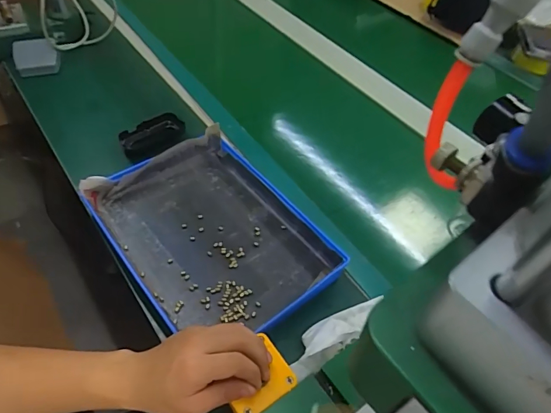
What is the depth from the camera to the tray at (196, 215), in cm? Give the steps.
Edges: (155, 156), (273, 326)
Physical size across the line of sight ≈ 29.0 cm
Size in the image = sqrt((273 - 155)^2 + (326 - 156)^2) = 207 px
Focal length ≈ 400 px
Depth = focal length * physical size / size in the image = 400 * 29.0 / 207 = 56.0 cm
